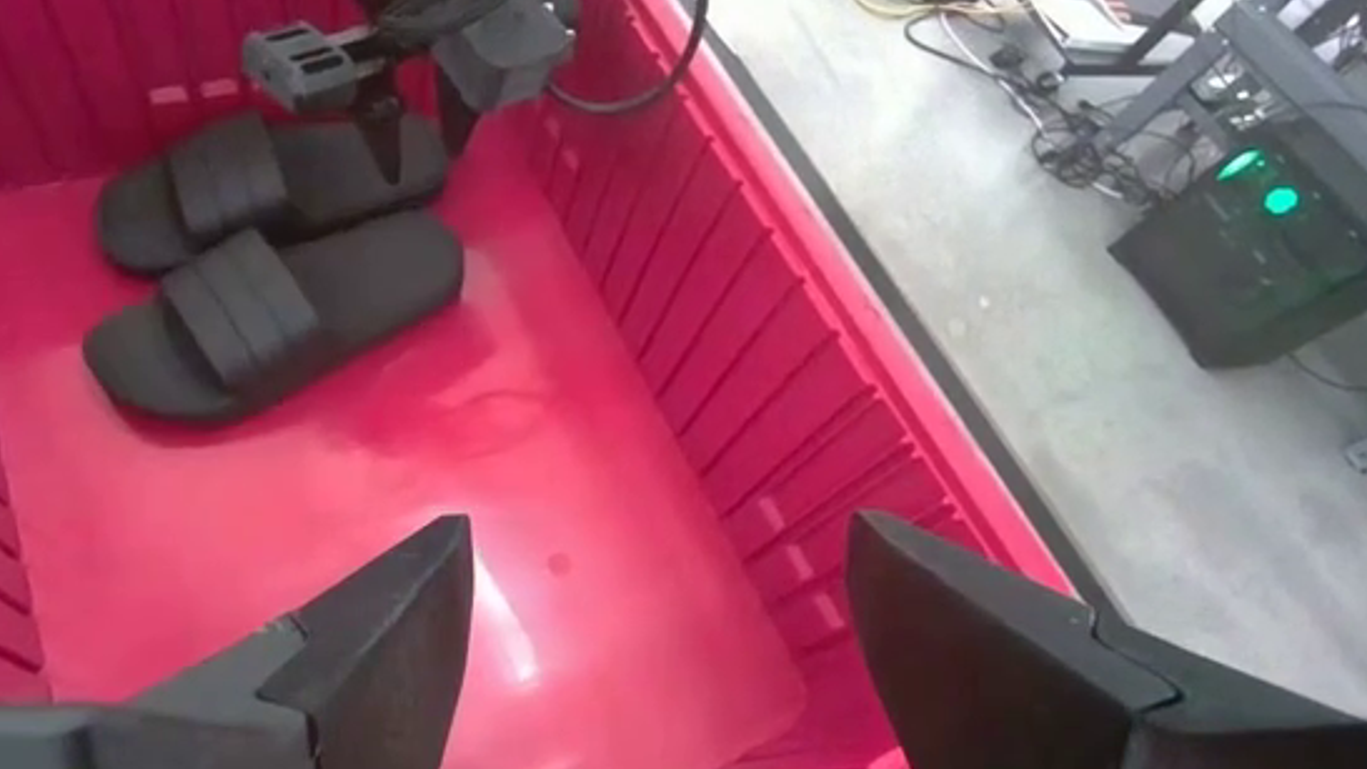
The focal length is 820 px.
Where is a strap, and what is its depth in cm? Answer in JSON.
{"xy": [229, 184], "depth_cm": 51.0}
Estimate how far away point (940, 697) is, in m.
0.08
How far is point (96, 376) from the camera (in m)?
0.47
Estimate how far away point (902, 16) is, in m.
2.70
